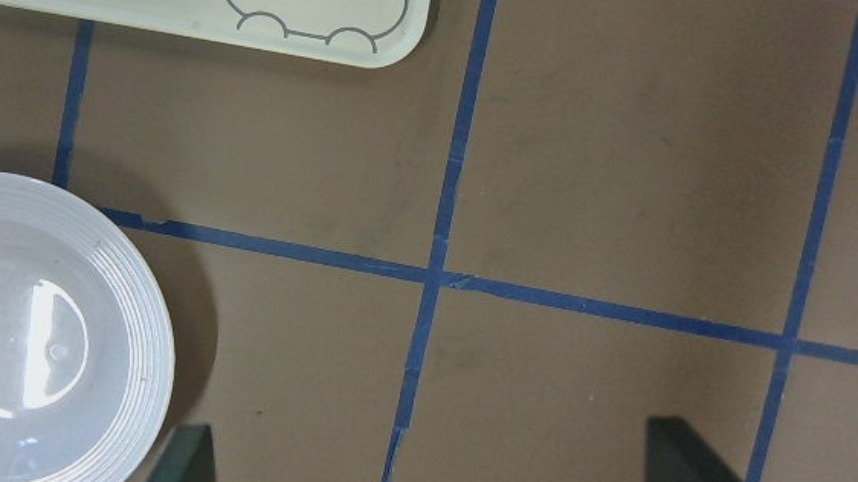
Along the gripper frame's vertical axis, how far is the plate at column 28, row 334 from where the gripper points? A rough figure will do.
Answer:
It's 7 cm down in the gripper's frame.
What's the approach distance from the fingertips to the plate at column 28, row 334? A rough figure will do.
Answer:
28 cm from the fingertips.
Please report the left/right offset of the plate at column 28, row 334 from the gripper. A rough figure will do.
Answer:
I'd say 23 cm left.
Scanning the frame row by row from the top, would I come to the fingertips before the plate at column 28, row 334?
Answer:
No.
